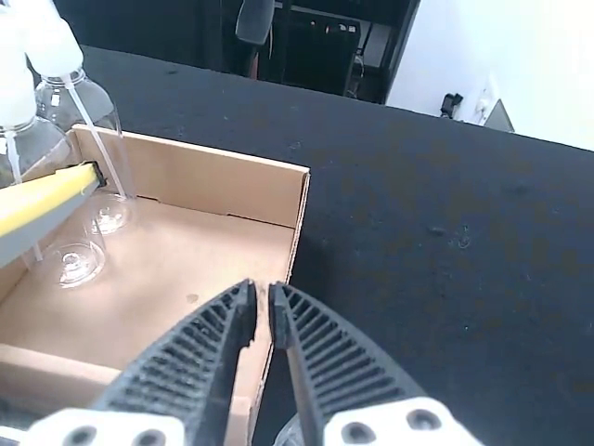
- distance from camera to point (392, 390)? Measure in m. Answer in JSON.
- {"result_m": 0.09}
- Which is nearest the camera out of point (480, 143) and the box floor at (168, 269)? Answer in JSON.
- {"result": "box floor at (168, 269)"}
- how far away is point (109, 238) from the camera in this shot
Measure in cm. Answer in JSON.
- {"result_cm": 27}
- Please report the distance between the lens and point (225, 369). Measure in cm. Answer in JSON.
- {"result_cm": 10}
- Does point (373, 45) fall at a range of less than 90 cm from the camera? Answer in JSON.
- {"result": false}
